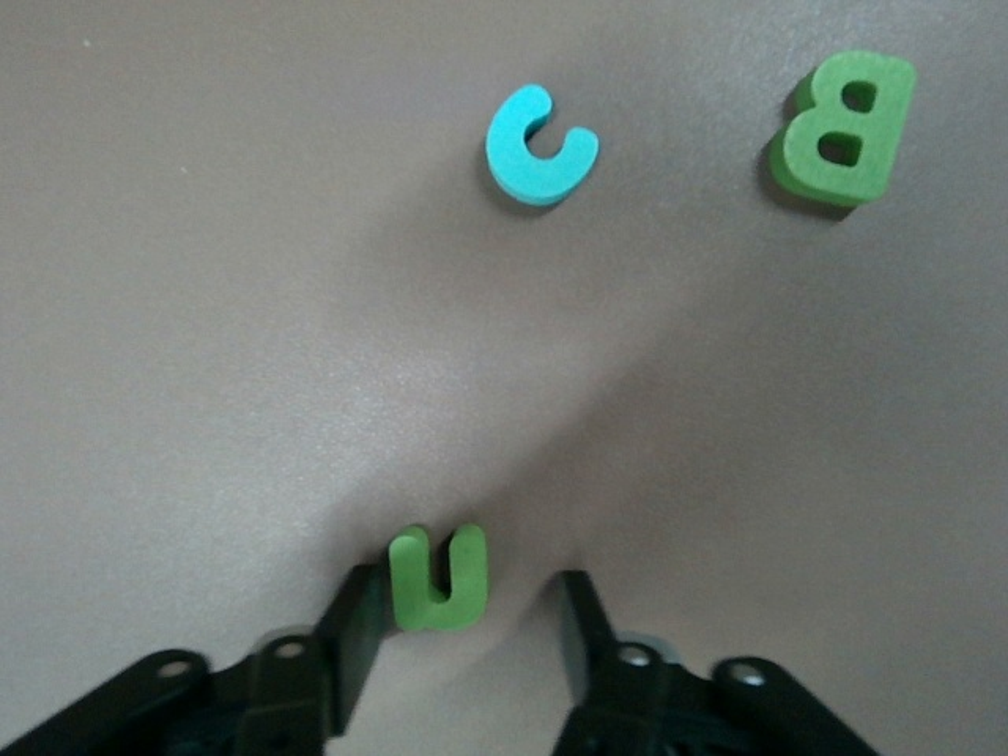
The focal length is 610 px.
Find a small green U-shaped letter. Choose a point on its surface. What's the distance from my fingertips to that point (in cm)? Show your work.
Where the fingertips would meet: pixel (470, 615), depth: about 16.4 cm
Small green U-shaped letter: pixel (421, 607), depth: about 14.8 cm
Forward = object depth - fingertip depth = 14.8 - 16.4 = -1.6 cm
Right of the fingertips: about -1.1 cm
Down from the fingertips: about -0.8 cm
Total distance = sqrt(forward^2 + right^2 + down^2) = sqrt((-1.6)^2 + (-1.1)^2 + (-0.8)^2) = 2.1 cm
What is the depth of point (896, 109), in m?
0.13
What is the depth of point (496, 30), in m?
0.14
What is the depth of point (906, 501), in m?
0.15
